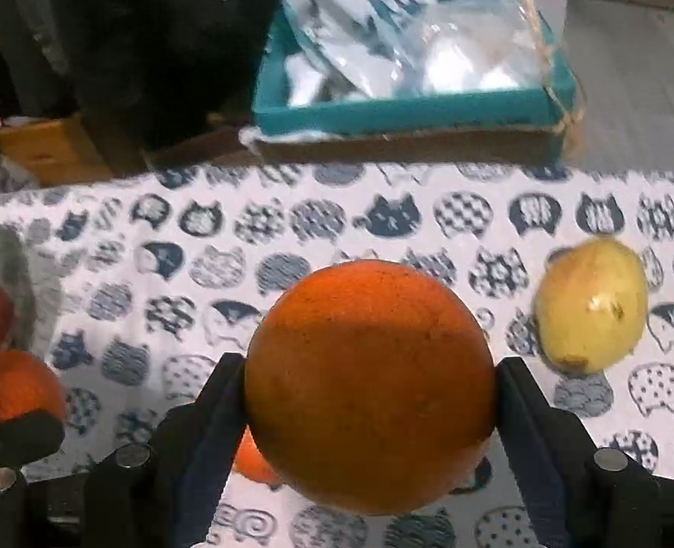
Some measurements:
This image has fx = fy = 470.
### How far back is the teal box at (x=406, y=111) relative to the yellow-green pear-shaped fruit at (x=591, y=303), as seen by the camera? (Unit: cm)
22.9 cm

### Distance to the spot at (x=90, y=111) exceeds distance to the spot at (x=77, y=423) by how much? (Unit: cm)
31.7 cm

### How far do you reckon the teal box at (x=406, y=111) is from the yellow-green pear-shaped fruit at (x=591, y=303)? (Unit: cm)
30.1 cm

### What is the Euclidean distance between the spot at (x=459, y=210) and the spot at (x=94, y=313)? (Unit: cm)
28.1 cm

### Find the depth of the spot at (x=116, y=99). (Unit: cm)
58.9 cm

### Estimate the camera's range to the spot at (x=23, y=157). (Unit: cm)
91.0 cm

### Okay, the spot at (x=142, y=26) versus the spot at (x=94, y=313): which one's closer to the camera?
the spot at (x=94, y=313)

